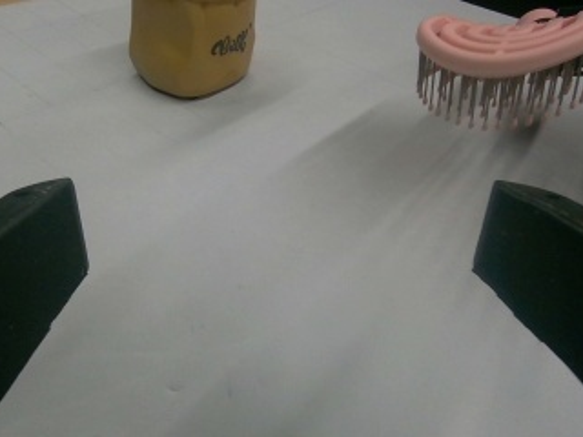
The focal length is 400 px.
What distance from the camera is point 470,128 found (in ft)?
0.956

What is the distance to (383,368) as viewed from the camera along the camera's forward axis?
0.151m

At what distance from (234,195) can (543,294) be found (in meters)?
0.147

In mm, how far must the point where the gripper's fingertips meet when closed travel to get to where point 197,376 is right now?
72

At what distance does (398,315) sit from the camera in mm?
168

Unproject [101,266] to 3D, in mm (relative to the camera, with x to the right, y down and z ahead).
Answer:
(-79, 20, 157)

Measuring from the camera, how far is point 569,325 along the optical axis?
0.073m

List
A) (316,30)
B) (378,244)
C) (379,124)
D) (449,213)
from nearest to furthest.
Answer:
(378,244)
(449,213)
(379,124)
(316,30)

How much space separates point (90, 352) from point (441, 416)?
12.6 centimetres

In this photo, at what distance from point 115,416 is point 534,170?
0.275 meters

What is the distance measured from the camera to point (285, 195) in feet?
0.679

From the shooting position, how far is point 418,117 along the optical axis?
0.950 feet

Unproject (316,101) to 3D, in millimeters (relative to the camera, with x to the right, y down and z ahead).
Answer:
(17, -83, 281)

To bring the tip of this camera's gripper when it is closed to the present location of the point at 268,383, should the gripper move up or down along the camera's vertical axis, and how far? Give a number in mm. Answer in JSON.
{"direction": "down", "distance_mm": 63}

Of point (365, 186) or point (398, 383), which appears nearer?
point (398, 383)

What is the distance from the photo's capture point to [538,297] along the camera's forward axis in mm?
79

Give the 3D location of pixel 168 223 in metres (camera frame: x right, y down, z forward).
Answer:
(-0.057, 0.002, 0.180)

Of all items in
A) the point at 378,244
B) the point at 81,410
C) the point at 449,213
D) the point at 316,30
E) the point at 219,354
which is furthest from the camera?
the point at 316,30

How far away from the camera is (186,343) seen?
143 millimetres

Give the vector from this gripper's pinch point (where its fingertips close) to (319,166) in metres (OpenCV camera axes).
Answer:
(0.019, -0.025, 0.121)

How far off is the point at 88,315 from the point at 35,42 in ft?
0.778

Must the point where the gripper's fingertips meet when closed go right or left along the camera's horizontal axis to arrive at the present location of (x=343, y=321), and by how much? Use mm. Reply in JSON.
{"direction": "right", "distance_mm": 24}

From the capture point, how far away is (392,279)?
18.2 cm

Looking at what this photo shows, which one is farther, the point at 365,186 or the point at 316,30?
the point at 316,30

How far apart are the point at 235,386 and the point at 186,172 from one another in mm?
115

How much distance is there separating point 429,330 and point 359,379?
4.0cm

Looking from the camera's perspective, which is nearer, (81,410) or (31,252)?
(31,252)
